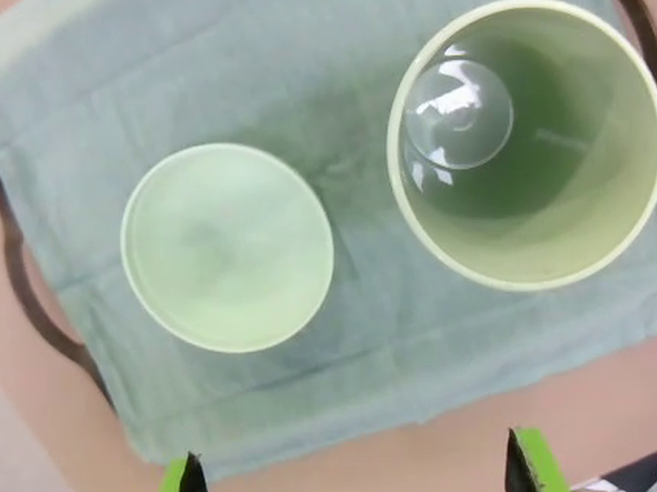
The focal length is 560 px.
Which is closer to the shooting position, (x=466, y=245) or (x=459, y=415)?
(x=466, y=245)

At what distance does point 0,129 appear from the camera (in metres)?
0.300

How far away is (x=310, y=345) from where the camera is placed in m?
0.344

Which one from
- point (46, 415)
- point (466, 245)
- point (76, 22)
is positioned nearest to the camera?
point (466, 245)

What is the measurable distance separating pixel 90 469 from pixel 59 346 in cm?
10.8

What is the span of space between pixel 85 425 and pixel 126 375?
0.206 feet

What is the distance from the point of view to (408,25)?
0.293m

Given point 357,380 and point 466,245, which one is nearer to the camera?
point 466,245

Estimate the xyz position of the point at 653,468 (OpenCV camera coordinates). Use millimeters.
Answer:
(385, 258, 544)

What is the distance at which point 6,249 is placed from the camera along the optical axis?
331 millimetres

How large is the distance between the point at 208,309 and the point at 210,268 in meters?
0.024

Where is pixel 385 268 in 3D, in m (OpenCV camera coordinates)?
(0.034, 0.013, 0.330)

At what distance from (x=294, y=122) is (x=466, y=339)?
169mm

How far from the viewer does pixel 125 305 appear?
13.40 inches

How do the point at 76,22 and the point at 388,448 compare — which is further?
the point at 388,448

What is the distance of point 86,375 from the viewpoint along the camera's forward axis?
359 millimetres

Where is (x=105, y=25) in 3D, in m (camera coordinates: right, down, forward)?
(-0.126, -0.127, 0.285)

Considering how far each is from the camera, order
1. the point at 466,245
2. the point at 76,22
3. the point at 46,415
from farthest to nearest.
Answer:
1. the point at 46,415
2. the point at 76,22
3. the point at 466,245

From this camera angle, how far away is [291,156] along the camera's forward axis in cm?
30.9

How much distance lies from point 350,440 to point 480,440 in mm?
97

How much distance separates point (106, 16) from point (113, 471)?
0.323 m

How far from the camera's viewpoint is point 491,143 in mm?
295

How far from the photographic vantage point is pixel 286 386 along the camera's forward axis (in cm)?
34.9
